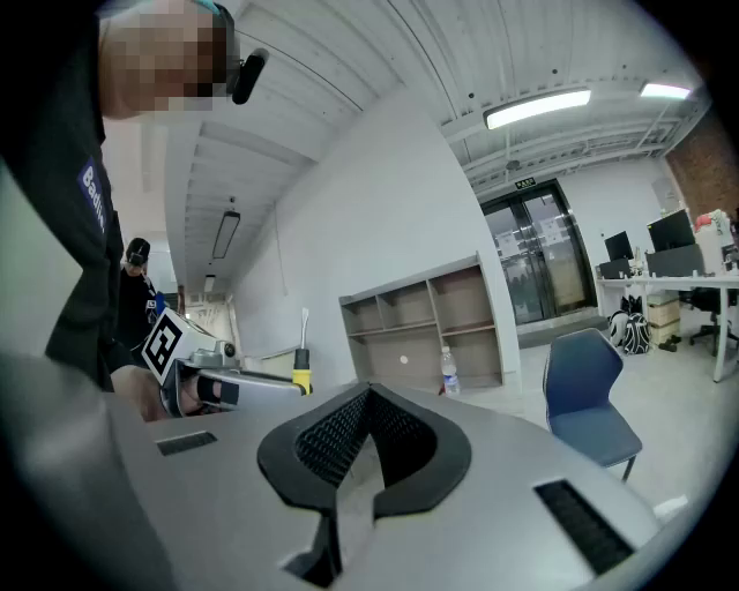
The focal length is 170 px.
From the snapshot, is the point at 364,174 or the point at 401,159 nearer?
the point at 401,159

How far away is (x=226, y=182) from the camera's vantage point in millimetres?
1353

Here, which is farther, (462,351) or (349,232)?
(349,232)

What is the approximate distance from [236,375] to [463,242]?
0.944 metres

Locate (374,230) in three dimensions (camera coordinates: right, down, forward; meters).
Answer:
(0.023, -0.434, 1.085)

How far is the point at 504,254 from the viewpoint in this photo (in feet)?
8.679

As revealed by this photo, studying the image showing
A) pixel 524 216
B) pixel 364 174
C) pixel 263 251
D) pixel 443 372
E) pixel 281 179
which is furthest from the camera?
pixel 524 216

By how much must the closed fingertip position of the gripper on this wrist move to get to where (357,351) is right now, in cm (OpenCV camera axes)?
(-8.5, 30.8, 102.6)

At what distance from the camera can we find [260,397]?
4.98 inches

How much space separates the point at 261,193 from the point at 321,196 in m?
1.004

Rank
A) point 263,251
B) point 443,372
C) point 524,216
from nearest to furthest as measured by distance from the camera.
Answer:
point 443,372, point 263,251, point 524,216

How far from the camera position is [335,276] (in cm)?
131.5

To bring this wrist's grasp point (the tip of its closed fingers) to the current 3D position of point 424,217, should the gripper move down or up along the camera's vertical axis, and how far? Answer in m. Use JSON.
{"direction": "up", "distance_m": 0.493}

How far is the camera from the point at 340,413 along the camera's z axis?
3.09 inches

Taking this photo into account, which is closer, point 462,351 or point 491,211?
point 462,351

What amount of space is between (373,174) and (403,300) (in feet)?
2.900

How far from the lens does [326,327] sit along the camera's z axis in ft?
4.668

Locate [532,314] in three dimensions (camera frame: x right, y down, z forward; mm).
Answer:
(2822, 299, 2399)

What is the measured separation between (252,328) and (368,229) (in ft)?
8.836

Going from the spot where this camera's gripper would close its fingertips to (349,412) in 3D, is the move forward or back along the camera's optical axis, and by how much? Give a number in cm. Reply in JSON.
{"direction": "back", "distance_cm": 2.2}

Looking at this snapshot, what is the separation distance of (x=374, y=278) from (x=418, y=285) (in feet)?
0.971

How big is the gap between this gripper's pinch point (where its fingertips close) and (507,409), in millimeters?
697

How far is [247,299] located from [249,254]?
0.774m

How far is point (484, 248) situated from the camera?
731mm

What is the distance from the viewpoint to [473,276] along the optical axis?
2.527 ft

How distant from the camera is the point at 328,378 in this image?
145.9cm

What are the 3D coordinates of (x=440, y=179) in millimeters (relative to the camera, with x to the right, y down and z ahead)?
(381, -649, 816)
